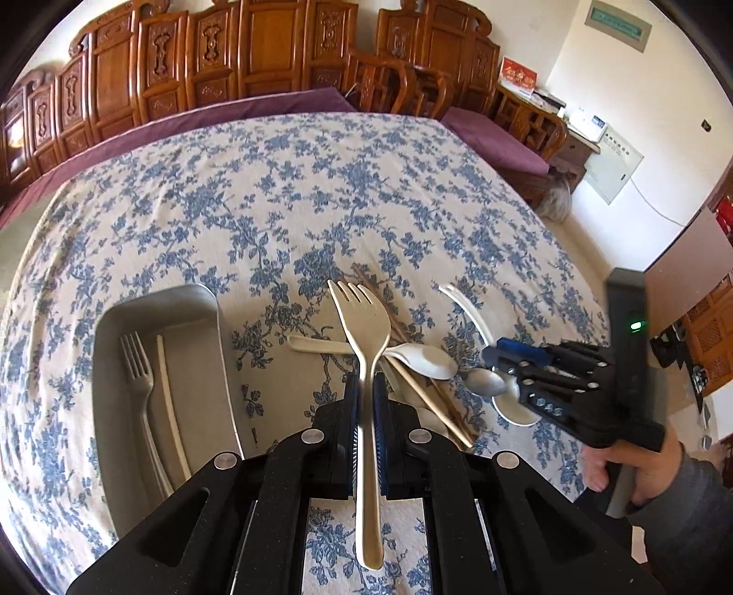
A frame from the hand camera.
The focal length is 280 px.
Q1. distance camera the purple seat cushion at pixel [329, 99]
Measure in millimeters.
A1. 837

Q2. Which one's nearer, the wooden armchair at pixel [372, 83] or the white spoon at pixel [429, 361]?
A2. white spoon

